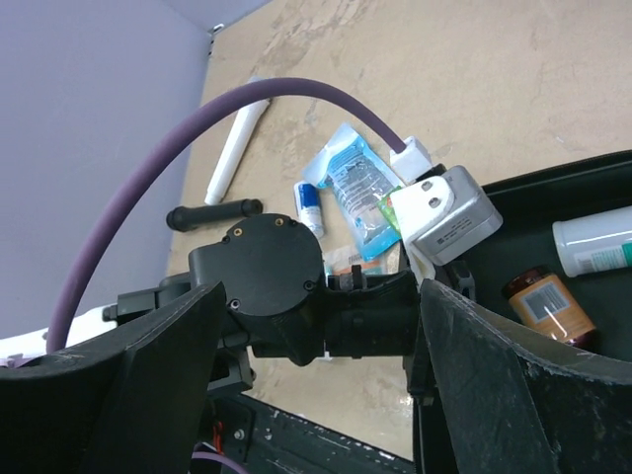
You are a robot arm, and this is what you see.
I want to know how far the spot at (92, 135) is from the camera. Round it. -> Maybe 73 centimetres.
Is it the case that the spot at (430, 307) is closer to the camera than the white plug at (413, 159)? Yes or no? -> Yes.
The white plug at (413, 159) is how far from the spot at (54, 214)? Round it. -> roughly 71 centimetres
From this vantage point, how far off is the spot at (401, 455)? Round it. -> Roughly 39 centimetres from the viewpoint.
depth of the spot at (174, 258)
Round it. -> 77 centimetres, roughly.
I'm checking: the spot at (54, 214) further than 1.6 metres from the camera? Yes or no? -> No.
